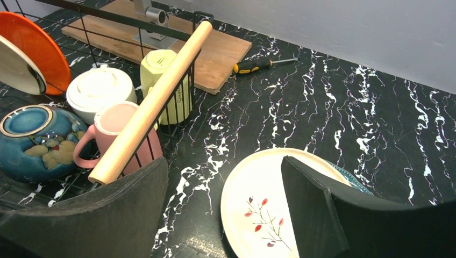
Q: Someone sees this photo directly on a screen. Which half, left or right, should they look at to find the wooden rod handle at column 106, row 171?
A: Left
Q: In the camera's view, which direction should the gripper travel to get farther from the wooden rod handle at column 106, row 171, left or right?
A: Right
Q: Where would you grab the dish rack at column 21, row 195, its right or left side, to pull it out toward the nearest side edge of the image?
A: Left
